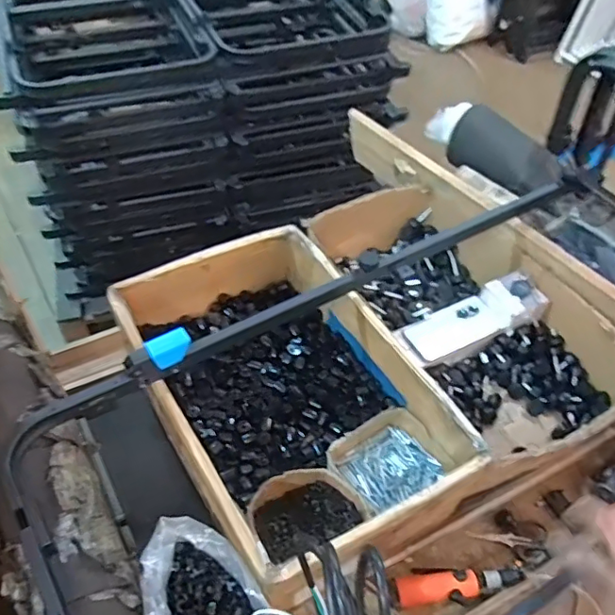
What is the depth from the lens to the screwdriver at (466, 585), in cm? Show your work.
Edges: (394, 591), (524, 578)
Real span parallel to the image plane ≈ 18.9 cm
Span in pixels = sqrt((524 - 394)^2 + (591 - 578)^2) = 131 px
Focal length ≈ 560 px
Distance = focal length * real span / span in pixels = 560 * 18.9 / 131 = 80.8 cm
